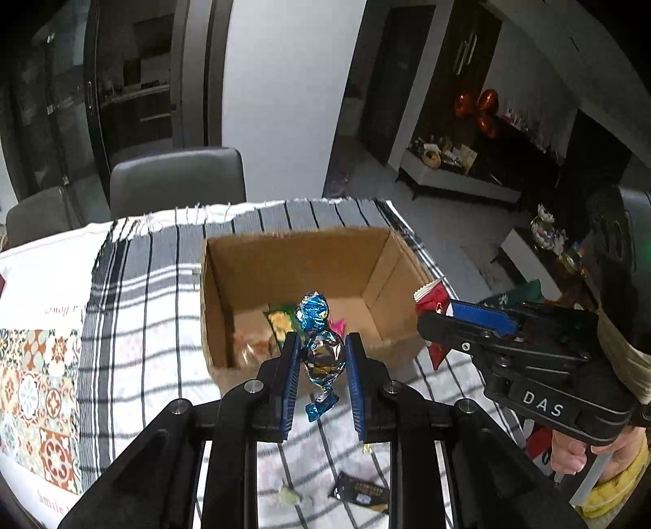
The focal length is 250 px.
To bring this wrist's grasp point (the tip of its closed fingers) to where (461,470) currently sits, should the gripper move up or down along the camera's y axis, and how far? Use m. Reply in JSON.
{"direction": "down", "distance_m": 0.020}

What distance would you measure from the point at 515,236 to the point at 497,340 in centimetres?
204.3

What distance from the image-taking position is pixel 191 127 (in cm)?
106.2

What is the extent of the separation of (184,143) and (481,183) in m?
2.80

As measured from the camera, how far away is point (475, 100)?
5.568 feet

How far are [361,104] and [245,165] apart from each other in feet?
8.13

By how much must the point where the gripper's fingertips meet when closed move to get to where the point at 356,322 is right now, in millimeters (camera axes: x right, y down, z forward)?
(53, 37, 253)

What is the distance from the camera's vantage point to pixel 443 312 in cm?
14.9

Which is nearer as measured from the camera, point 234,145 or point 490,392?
point 490,392

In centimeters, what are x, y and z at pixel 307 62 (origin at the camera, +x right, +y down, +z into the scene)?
(-7.1, -99.8, 84.3)

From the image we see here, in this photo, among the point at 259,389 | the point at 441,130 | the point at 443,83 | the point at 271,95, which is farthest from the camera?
the point at 441,130

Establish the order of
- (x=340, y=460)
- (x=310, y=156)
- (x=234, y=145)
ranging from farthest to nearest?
1. (x=310, y=156)
2. (x=234, y=145)
3. (x=340, y=460)

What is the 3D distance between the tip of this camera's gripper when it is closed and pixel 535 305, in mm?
159

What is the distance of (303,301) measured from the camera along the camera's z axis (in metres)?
0.13

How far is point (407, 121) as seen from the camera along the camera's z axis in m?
2.09

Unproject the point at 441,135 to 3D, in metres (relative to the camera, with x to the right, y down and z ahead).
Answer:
(1.210, -1.443, 2.047)

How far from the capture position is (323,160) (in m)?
1.32

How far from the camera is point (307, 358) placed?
116mm

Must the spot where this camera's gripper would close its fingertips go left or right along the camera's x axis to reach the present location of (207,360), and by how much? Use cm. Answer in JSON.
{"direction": "left", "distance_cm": 8.6}

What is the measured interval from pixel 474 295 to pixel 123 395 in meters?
1.87

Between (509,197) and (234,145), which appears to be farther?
(509,197)

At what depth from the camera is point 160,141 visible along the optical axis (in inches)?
88.37

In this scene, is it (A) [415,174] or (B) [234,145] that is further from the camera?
(A) [415,174]

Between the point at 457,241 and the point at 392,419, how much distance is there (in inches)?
86.80

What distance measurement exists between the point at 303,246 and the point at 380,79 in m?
3.21

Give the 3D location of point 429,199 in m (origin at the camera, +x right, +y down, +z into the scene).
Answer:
(1.095, -0.794, 2.325)

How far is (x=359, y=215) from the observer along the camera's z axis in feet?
1.93
